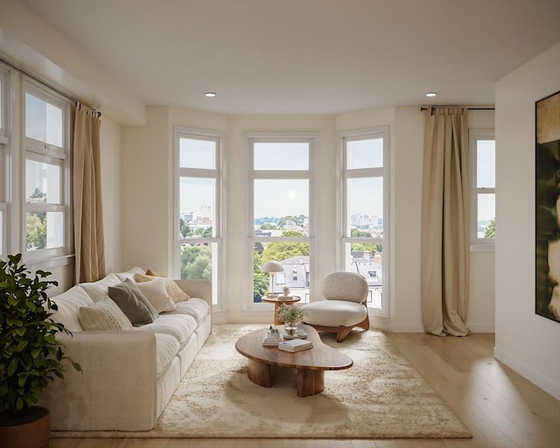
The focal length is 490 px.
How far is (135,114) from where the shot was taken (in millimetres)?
5520

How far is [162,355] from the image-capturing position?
3.54 meters

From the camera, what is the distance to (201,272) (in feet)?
21.0

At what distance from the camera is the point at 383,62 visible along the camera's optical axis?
4.35 m

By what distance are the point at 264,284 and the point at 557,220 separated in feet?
12.5

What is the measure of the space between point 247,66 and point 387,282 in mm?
3213

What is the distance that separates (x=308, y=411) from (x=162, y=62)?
10.3 feet

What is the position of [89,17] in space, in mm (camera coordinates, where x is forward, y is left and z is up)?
(3354, 1296, 1404)

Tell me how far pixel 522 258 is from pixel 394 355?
155 centimetres

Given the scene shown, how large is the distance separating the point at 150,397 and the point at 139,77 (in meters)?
3.08

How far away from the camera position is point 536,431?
10.4 feet

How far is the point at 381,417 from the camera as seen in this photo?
3369 mm

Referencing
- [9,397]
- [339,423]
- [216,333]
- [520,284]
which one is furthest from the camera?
[216,333]

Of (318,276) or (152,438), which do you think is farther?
(318,276)

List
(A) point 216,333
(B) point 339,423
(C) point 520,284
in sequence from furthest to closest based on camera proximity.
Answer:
(A) point 216,333
(C) point 520,284
(B) point 339,423

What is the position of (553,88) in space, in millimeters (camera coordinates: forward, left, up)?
(3879, -2155, 1065)

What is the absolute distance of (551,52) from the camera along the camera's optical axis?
392cm

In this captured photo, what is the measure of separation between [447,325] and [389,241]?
47.6 inches

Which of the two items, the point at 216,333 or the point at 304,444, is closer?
the point at 304,444

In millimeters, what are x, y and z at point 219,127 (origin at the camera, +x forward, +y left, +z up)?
(6484, 801, 1274)

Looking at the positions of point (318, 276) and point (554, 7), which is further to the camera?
point (318, 276)

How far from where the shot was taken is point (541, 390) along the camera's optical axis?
12.9ft

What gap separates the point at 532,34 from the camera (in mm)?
3648
